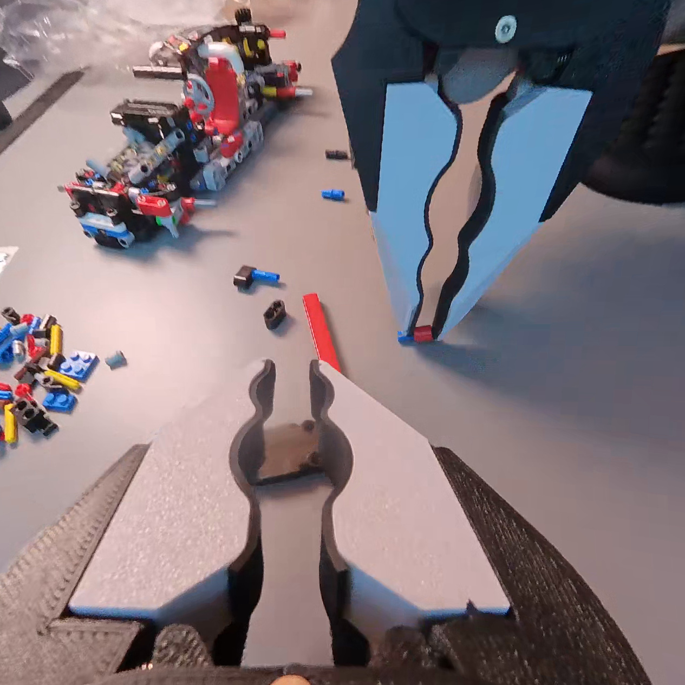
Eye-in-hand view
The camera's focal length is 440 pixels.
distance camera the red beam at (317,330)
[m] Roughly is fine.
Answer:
about 0.22 metres
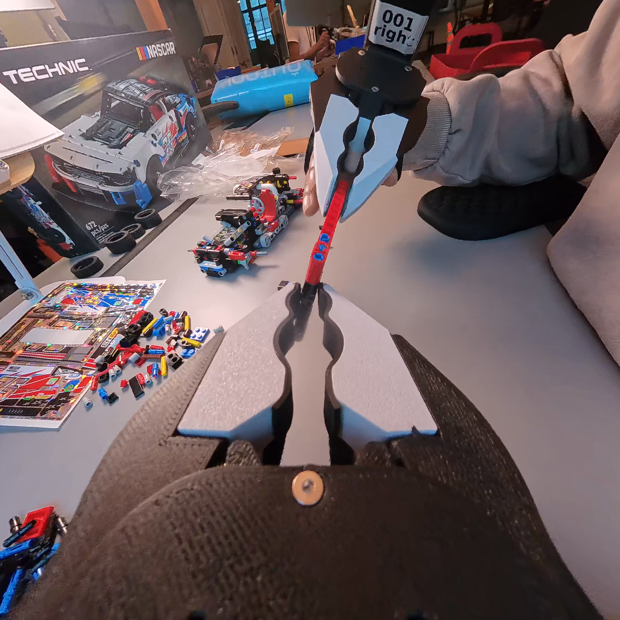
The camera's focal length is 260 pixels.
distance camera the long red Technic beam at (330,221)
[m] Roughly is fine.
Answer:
about 0.15 metres
